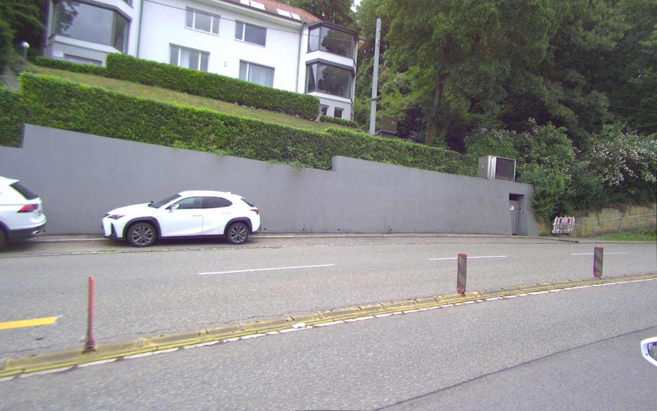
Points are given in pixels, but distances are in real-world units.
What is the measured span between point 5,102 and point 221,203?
7014mm

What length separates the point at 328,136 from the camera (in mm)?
15461

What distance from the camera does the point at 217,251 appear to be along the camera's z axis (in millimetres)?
9018

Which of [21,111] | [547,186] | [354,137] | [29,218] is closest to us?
[29,218]

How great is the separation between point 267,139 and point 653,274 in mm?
12709

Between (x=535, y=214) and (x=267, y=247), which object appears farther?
(x=535, y=214)

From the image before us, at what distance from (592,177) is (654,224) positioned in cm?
443

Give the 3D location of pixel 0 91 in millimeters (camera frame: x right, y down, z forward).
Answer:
(-9868, -3348, 10061)

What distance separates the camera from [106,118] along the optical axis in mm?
11340

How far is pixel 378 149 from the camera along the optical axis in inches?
650

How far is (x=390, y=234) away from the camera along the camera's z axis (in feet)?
48.1

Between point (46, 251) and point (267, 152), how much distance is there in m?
8.07

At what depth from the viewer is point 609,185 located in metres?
21.0

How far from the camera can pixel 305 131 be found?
15.0 meters

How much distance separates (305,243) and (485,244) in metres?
7.00

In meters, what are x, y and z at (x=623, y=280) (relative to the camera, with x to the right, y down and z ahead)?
(6.33, 1.51, 7.29)

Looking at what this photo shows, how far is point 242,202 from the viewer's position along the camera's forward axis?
10.7 m

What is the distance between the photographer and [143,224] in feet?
30.3

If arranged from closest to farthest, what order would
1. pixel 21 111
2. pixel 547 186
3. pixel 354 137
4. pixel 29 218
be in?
pixel 29 218
pixel 21 111
pixel 354 137
pixel 547 186

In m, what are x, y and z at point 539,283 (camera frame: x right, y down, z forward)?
(3.97, 1.39, 6.43)

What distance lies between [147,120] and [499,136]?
2018 cm

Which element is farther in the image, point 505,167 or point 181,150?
point 505,167

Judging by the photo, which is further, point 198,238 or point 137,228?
point 198,238
